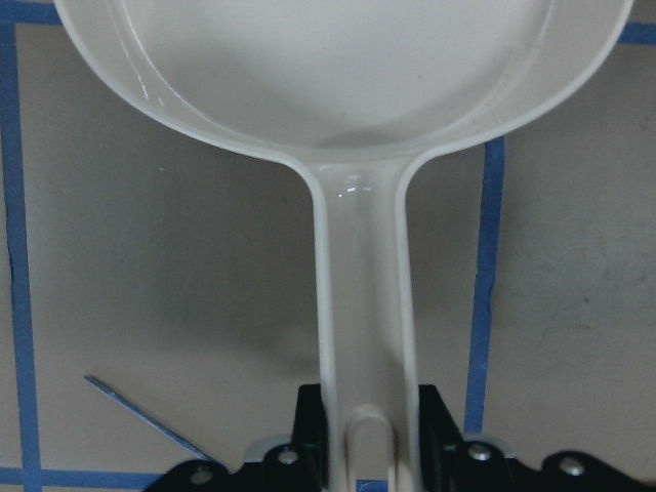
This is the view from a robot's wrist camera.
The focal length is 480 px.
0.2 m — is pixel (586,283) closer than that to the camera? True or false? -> False
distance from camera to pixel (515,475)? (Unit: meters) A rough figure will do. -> Its depth is about 0.11 m.
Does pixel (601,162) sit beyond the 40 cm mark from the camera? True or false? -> False
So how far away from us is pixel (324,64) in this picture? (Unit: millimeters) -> About 203 mm from the camera.
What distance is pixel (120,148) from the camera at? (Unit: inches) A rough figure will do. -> Approximately 9 in.
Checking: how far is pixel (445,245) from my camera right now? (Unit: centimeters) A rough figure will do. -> Looks like 24 cm.
